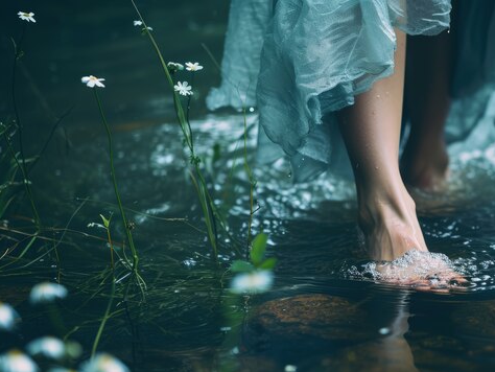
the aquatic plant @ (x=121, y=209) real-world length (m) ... 0.25
